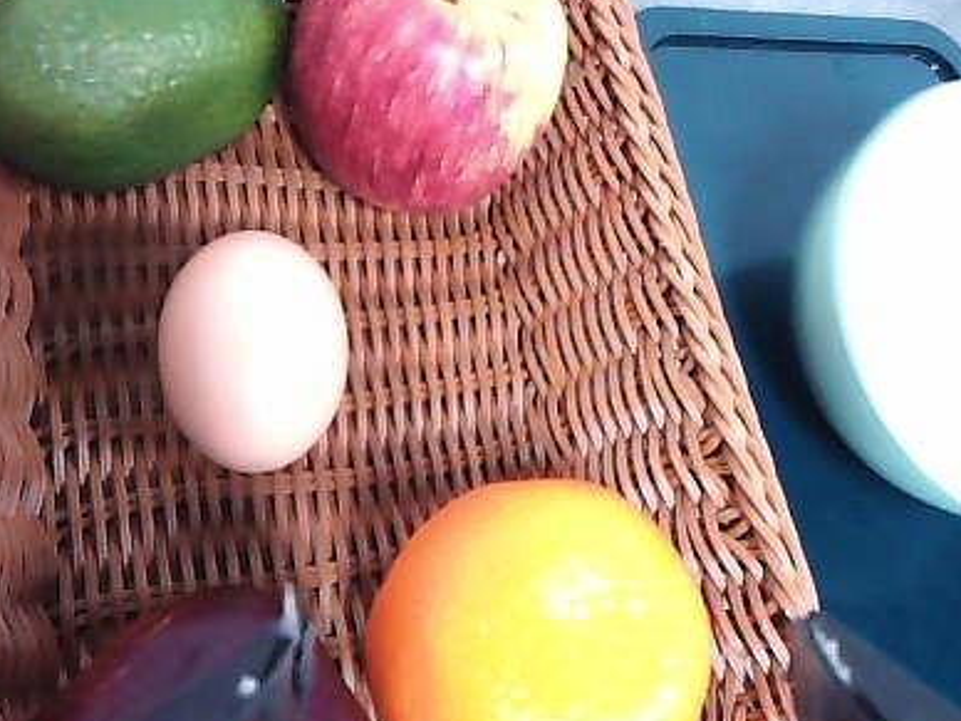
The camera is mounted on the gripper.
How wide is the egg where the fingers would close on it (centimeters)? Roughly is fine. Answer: Best guess: 4 cm.
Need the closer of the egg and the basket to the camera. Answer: It's the egg.
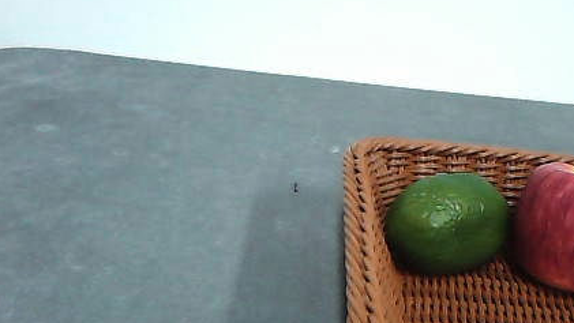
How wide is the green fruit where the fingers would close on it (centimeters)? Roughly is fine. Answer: Best guess: 7 cm.
